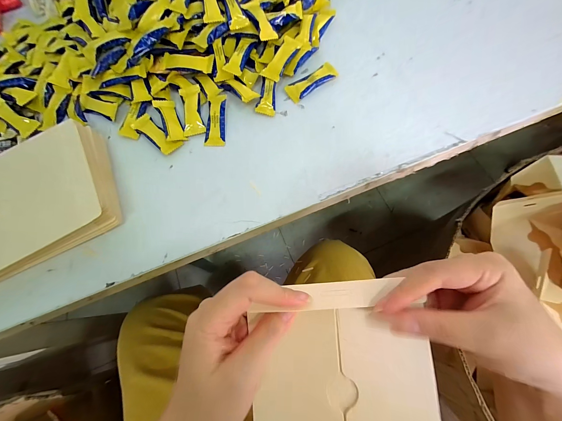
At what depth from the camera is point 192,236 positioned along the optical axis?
0.250 m

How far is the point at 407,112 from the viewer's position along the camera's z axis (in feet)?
0.947

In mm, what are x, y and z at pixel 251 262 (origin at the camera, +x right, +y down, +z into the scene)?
(-118, 211, 971)

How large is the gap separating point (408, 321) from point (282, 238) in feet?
2.748

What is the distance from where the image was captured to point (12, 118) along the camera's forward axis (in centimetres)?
30.9

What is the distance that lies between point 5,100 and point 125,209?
0.253 metres

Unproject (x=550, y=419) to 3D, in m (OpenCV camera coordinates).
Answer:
(0.185, 0.144, 0.165)

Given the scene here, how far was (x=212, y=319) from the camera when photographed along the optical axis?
0.146 metres

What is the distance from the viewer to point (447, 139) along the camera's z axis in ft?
0.886

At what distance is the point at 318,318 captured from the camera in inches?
6.79

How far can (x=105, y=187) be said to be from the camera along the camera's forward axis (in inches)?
10.05

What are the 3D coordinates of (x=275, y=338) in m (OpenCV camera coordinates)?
(-0.003, 0.084, 0.158)

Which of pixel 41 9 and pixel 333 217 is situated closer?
pixel 41 9

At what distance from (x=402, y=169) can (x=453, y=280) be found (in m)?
0.141

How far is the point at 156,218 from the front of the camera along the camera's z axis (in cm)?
26.1

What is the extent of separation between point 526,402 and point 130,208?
0.385 m

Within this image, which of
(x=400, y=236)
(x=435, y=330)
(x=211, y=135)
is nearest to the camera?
(x=435, y=330)

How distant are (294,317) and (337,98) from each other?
261 mm

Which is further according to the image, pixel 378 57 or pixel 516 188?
pixel 516 188

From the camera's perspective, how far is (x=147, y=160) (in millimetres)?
291

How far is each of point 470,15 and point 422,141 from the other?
24.0 centimetres

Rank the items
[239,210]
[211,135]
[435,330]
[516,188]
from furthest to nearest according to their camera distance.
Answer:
[516,188]
[211,135]
[239,210]
[435,330]

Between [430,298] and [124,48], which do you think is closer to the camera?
[430,298]
